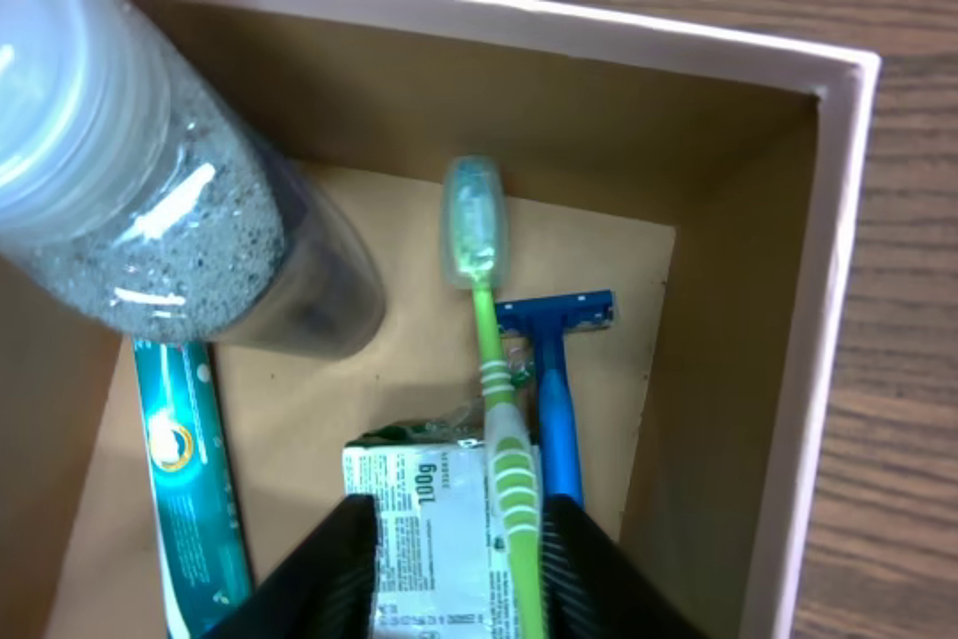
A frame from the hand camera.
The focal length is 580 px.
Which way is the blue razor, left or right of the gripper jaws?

right

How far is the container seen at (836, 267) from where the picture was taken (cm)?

8.7 cm

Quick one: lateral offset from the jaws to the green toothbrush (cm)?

1.2 cm right

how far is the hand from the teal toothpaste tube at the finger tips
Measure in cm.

11.9 cm

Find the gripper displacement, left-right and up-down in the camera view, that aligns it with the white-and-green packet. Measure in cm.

0.6 cm left; 4.9 cm down

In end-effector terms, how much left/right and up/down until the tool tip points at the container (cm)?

5.9 cm right; 4.2 cm up

